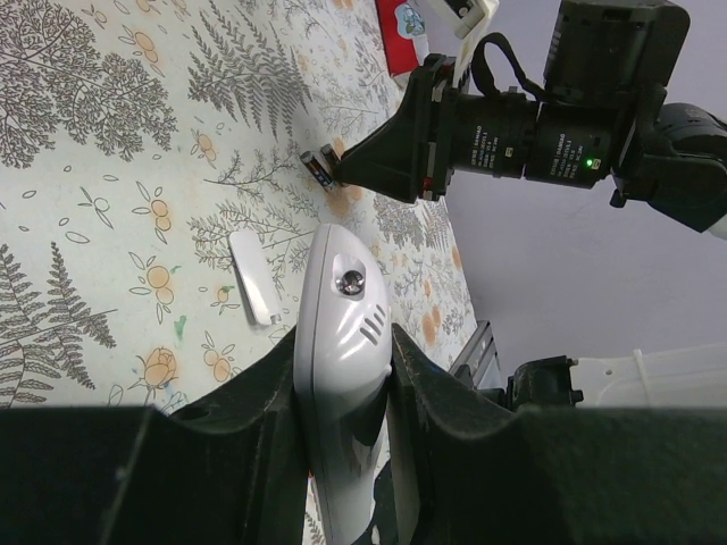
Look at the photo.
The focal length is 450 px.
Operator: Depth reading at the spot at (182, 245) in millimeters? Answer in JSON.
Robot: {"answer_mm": 235}
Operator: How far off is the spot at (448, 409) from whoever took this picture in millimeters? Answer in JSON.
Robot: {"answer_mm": 76}
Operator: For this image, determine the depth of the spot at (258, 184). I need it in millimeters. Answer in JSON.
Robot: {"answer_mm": 304}
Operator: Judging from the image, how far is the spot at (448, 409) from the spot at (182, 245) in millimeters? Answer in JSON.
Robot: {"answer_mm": 196}
